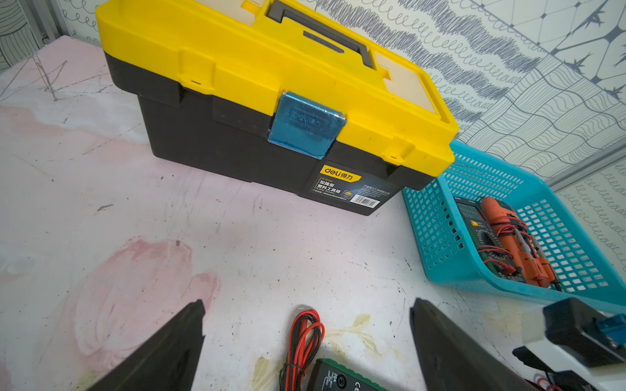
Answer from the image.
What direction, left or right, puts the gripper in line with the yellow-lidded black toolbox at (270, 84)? I'm going with left.
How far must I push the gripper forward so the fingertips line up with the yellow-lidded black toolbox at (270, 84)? Approximately 149 millimetres.
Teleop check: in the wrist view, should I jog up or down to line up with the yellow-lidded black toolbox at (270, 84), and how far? 78 millimetres up in the tool frame.
